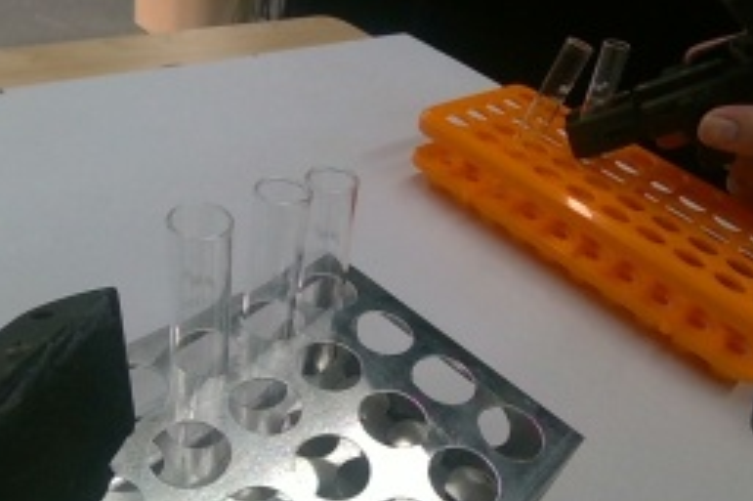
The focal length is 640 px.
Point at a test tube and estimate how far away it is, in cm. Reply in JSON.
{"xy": [200, 221], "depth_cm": 15.0}
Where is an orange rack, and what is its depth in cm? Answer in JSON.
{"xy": [648, 235], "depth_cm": 34.3}
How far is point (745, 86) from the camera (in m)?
0.321
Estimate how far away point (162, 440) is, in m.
0.148
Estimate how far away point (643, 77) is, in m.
1.055
